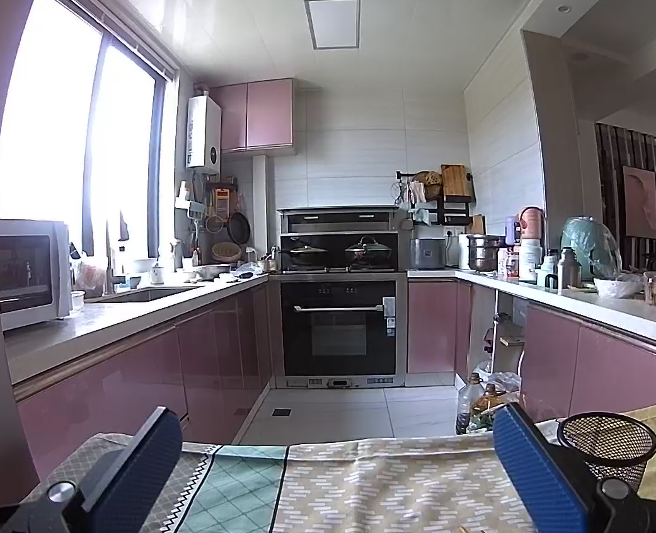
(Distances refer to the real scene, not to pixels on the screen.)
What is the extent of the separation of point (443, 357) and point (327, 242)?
115.3cm

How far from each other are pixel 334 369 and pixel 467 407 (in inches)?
41.55

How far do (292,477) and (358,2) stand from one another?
2196mm

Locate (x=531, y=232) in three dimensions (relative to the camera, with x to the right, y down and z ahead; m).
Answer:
(1.033, -0.192, 1.786)

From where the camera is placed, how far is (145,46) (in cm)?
185.8

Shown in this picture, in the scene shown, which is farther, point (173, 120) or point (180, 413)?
point (173, 120)

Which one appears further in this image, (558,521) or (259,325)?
(259,325)

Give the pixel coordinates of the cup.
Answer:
[609,450]

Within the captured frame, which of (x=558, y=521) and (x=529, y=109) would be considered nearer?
(x=558, y=521)

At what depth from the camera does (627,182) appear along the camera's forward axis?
2.842m

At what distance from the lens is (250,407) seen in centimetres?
200.7

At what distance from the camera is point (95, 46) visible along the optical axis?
1518mm

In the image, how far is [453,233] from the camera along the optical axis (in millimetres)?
2955

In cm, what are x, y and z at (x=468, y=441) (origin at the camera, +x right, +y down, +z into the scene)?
(16.5, 20.3, 40.2)

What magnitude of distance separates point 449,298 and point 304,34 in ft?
6.410

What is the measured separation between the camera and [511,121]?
2.083m

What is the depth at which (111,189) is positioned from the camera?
1.876 m

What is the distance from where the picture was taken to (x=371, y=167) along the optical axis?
302.1 centimetres
